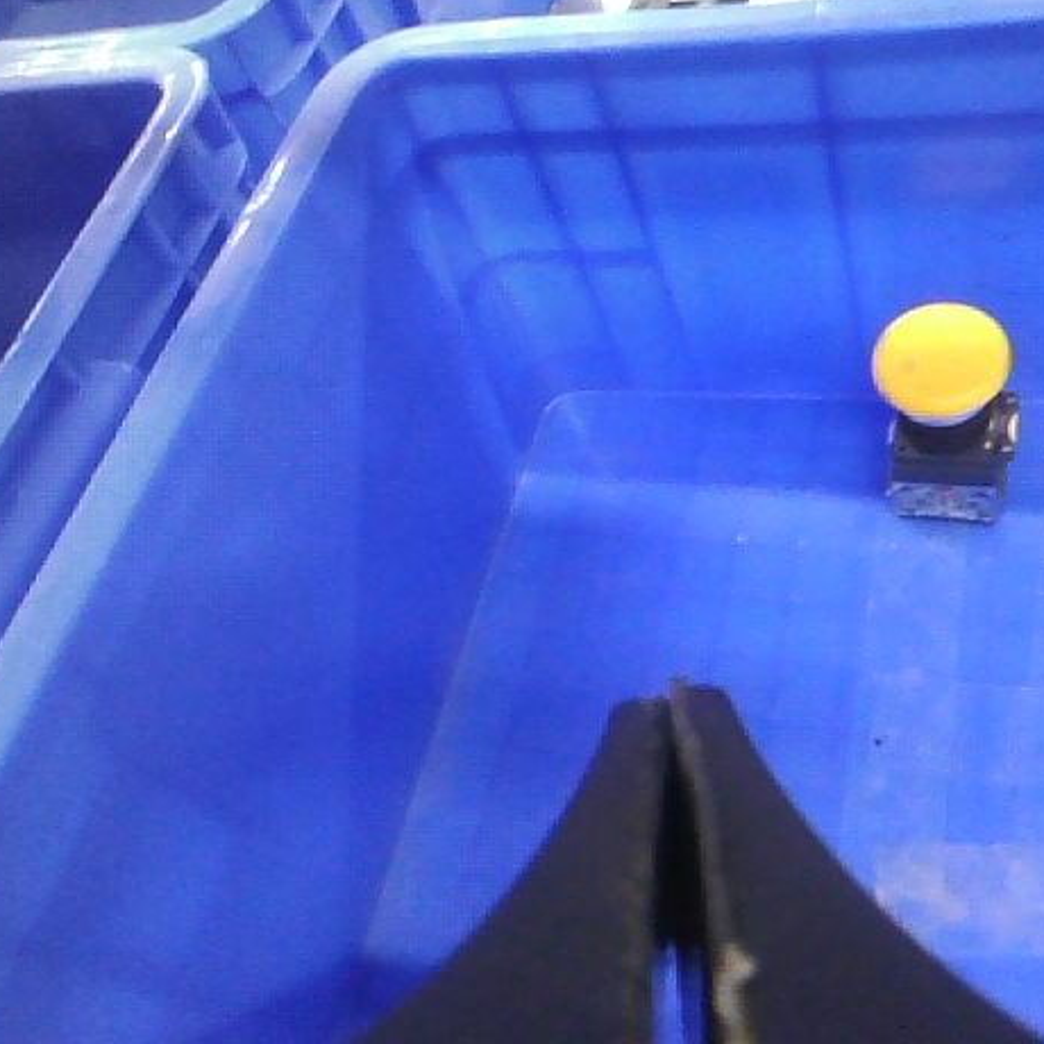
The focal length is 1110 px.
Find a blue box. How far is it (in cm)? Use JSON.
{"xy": [500, 443], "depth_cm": 39.9}
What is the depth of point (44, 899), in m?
0.217
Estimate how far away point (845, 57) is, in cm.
27.7
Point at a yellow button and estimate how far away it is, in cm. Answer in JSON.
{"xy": [943, 357], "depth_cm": 30.7}
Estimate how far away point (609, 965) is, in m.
0.069
